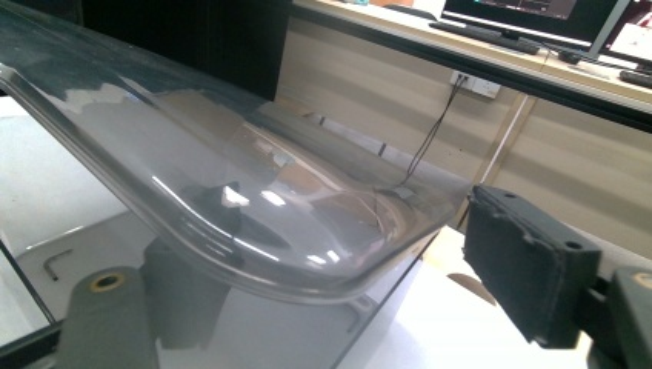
Measured in 3D, the distance from pixel (465, 20) to pixel (485, 152) is 0.6 m.
In the comparison between pixel (494, 99) and pixel (465, 20), the closer to the camera is pixel (494, 99).
In this image, the depth of pixel (606, 79) is roughly 1.1 m.
Relative to the camera, pixel (451, 148) sits at a depth of 1.4 m.
From the lens, pixel (282, 46) is about 1.2 m away.
From the look of it, pixel (485, 152) is 1.3 m from the camera.
A string stretched from pixel (282, 46) to pixel (494, 99) would measure 0.8 m.
Looking through the camera, pixel (251, 88) is about 1.4 m away.
